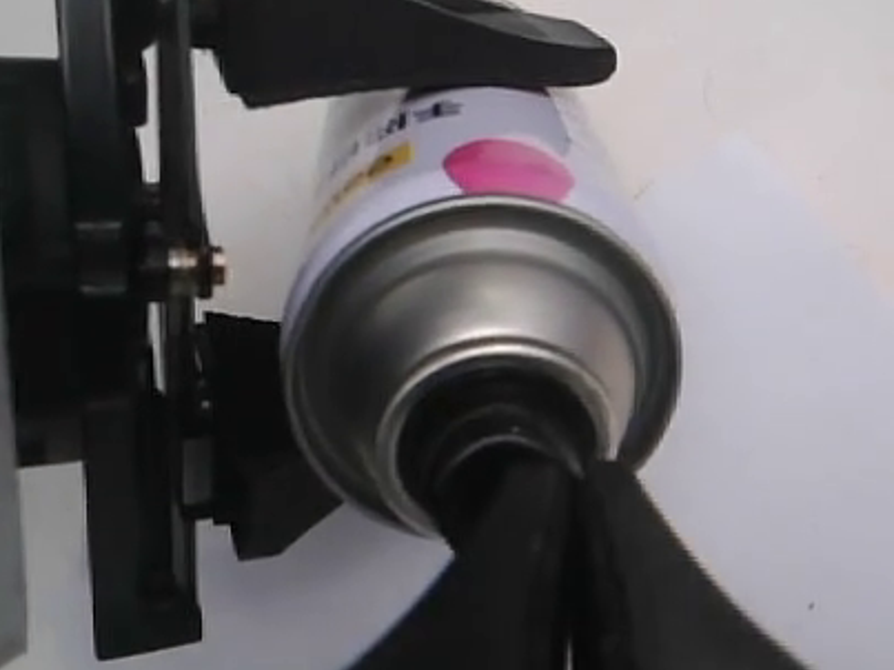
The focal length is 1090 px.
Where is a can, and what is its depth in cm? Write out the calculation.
Location: (480, 313)
Edges: (285, 311), (673, 311)
Size in pixels = 673 − 285 = 388 px
Physical size ≈ 5.5 cm
Distance from the camera = focal length × physical size / size in pixels = 1090 × 5.5 / 388 = 15.5 cm
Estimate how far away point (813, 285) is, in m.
0.263
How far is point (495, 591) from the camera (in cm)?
8.7
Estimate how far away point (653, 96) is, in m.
0.312
